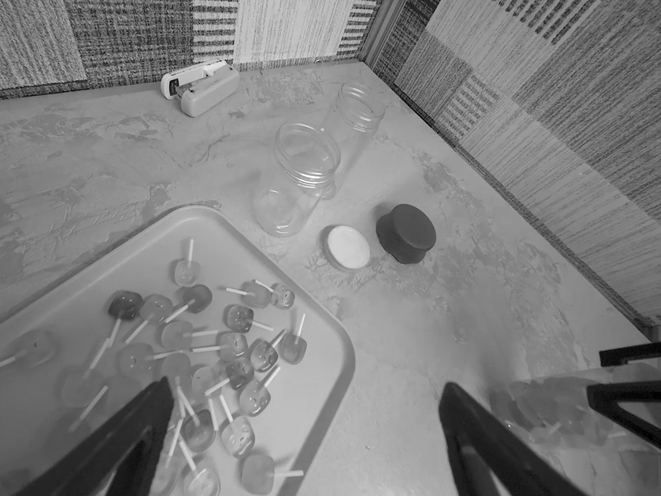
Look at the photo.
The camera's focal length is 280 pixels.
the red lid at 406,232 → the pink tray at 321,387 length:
19 cm
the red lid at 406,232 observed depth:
34 cm
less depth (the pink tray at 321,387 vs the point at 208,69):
The pink tray at 321,387
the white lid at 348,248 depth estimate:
32 cm
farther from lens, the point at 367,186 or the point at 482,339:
The point at 367,186
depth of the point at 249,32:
42 cm
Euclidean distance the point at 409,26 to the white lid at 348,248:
52 cm
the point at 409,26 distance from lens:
58 cm
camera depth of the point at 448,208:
45 cm
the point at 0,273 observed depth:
19 cm
